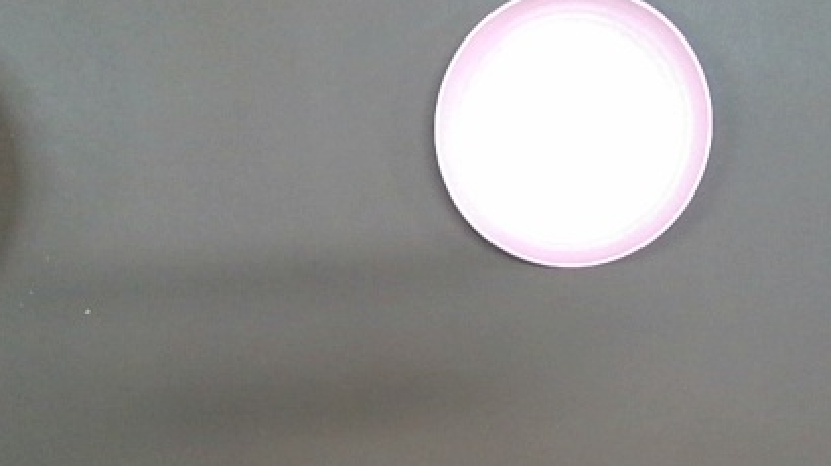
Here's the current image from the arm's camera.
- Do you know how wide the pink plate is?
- around 0.198 m
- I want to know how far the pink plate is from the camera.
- around 0.566 m
